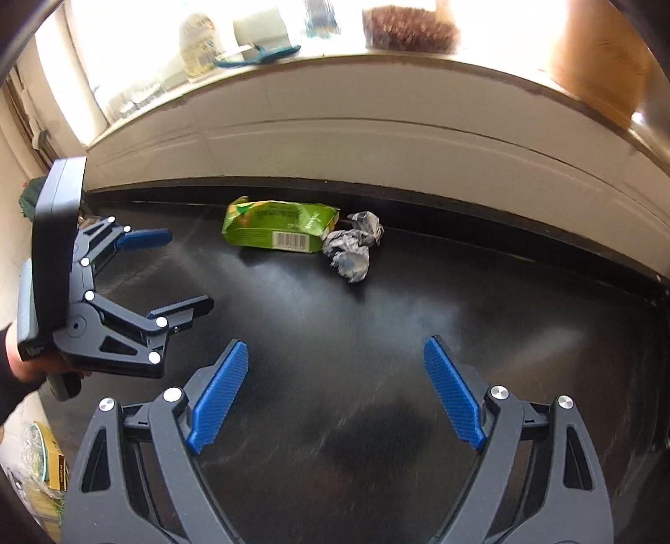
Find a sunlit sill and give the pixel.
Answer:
(339, 50)

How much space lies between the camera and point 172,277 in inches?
10.91

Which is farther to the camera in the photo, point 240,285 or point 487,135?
point 240,285

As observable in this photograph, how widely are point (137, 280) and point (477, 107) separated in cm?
43.7

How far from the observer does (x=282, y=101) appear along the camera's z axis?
0.623 ft

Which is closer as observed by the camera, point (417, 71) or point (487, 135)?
point (417, 71)

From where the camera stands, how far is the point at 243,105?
0.659 ft

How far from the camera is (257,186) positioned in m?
0.278

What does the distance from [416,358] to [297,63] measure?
0.849ft

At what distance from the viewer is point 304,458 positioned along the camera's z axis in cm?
16.2

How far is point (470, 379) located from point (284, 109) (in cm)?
24.3

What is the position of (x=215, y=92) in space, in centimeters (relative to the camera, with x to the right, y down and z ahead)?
(-12.4, -18.5, 19.0)

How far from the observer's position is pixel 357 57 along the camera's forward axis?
0.139 m

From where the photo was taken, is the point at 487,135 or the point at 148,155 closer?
the point at 487,135

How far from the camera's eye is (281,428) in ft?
0.578

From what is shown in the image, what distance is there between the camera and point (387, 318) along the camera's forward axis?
8.48 inches

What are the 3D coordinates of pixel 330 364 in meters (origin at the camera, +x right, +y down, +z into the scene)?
(-0.006, 0.073, 0.201)

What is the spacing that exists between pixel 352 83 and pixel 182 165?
0.278 m
